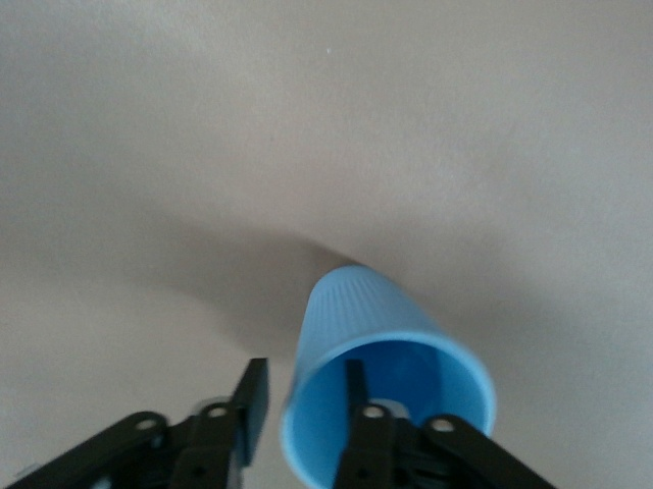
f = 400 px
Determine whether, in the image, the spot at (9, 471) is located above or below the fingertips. below
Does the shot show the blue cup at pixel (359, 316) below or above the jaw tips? above
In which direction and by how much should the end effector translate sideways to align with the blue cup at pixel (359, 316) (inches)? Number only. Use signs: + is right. 0.9
